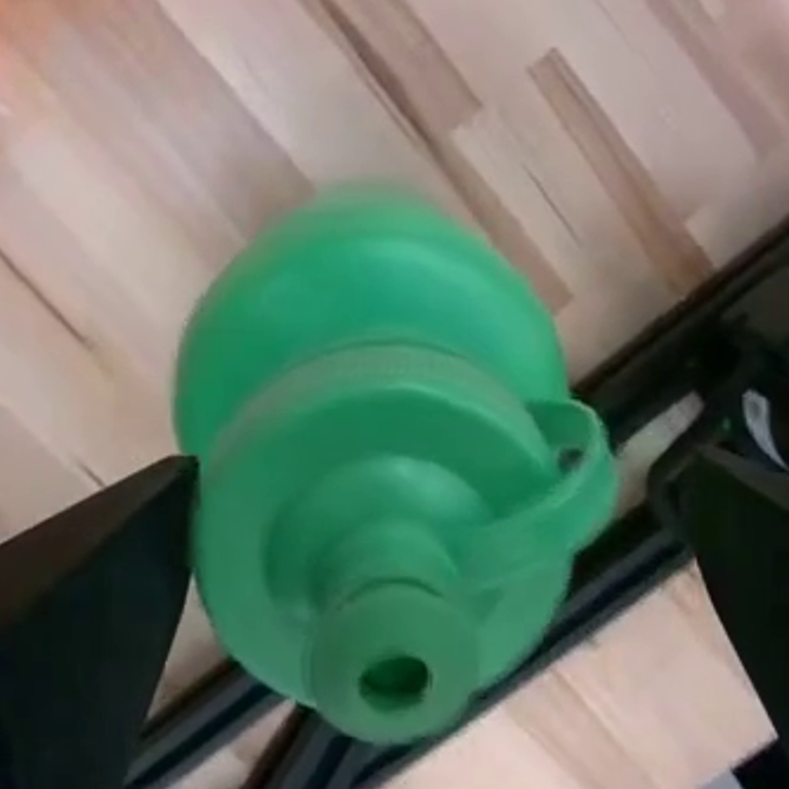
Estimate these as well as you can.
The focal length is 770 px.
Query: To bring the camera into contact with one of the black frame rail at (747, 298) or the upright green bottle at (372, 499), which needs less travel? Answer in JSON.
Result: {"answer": "the upright green bottle"}
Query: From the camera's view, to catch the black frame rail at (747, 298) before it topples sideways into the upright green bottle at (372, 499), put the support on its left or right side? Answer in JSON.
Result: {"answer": "left"}
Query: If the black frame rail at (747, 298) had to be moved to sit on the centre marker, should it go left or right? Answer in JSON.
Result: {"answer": "left"}
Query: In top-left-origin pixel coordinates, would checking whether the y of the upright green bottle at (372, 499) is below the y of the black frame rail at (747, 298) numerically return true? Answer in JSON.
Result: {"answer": "no"}
